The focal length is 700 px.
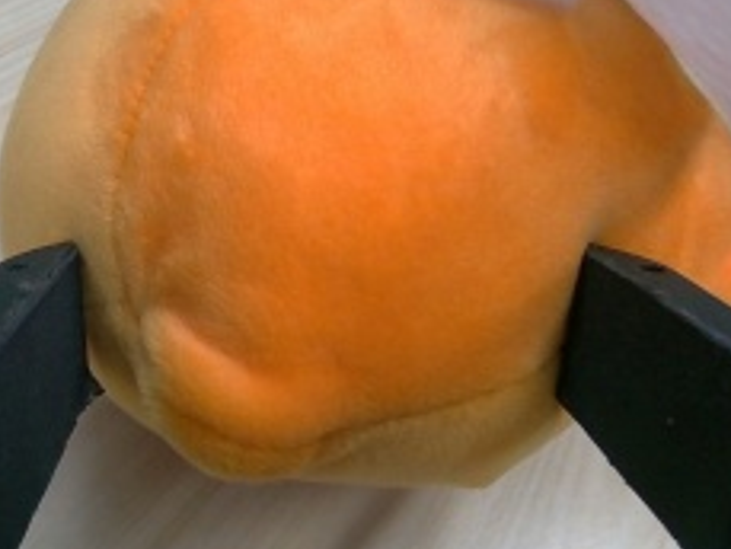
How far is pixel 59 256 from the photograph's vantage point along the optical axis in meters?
0.087

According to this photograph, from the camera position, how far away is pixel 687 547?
3.27 inches

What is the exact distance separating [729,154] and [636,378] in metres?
0.038

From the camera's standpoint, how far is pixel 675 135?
0.324 ft

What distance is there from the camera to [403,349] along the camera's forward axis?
89 millimetres

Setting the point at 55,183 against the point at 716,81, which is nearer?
the point at 55,183

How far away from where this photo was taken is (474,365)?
94 mm

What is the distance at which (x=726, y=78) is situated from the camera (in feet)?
0.362

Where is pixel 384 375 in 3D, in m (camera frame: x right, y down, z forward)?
(0.002, 0.012, 0.088)

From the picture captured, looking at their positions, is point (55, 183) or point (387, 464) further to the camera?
point (387, 464)

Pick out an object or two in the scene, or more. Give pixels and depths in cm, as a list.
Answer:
- orange plush toy [352,177]: 8.0 cm

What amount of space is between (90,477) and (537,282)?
0.116 meters

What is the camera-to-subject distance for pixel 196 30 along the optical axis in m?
0.080

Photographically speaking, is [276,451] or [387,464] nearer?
[276,451]

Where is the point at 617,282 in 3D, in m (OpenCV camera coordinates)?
(0.031, 0.001, 0.091)

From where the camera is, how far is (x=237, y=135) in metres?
0.078

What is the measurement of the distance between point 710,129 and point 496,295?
3.9 centimetres

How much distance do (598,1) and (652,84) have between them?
0.63 inches
